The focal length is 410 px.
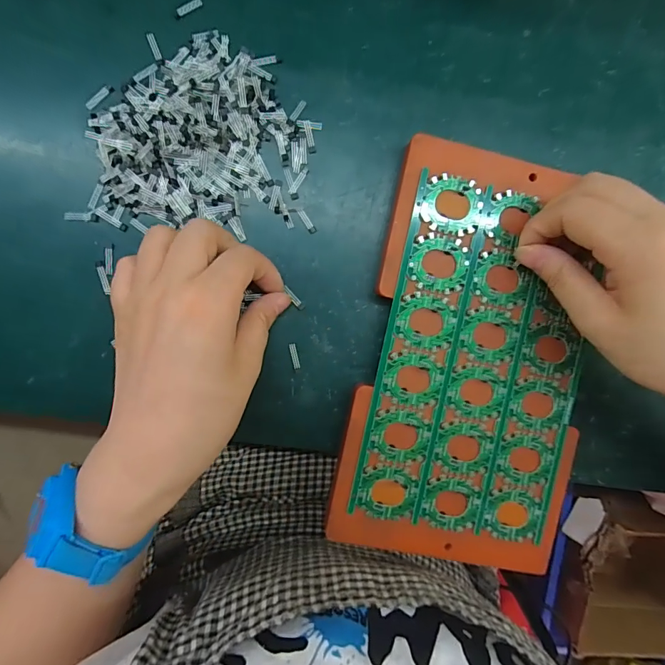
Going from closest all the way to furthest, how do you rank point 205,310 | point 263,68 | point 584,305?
point 205,310 < point 584,305 < point 263,68

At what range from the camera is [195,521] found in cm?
33.0

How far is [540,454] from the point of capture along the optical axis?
249mm

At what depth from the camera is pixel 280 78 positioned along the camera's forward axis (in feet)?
0.776

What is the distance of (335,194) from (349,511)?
7.38 inches

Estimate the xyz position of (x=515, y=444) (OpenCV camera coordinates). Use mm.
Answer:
(110, 68, 246)

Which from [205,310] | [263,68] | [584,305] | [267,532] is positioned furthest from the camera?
[267,532]

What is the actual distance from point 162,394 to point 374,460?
126 millimetres

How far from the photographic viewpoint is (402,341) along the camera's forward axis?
9.36 inches

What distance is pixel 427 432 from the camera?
0.242 metres

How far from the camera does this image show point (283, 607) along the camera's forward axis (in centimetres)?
18.7

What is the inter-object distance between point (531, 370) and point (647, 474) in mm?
115

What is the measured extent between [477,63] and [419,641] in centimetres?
31.1

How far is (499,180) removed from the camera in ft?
0.777

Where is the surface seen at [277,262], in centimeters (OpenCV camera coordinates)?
(-3.3, -4.2, 24.3)

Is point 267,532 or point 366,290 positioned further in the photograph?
point 267,532

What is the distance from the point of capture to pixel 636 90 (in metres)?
0.254

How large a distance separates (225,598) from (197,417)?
0.331ft

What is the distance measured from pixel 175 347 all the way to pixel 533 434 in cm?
20.9

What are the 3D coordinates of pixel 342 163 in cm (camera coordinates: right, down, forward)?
(0.6, -10.1, 24.3)

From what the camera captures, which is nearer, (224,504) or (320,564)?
(320,564)

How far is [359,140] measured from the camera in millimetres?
243

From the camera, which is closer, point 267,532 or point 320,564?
point 320,564
